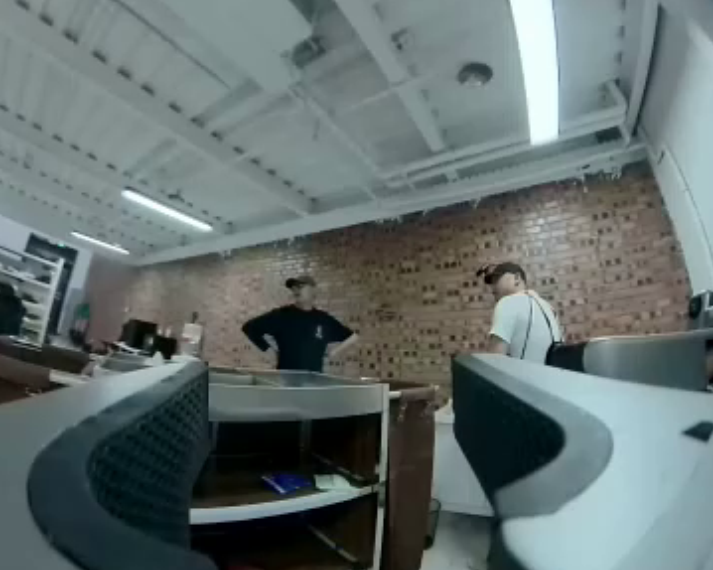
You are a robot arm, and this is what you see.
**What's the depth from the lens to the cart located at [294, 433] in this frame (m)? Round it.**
About 1.2 meters

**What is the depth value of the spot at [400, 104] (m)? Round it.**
About 2.0 meters

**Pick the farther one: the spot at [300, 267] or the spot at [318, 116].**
The spot at [300, 267]

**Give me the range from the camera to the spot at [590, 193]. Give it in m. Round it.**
About 2.1 meters

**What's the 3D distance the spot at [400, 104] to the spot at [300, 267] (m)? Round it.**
About 2.2 meters

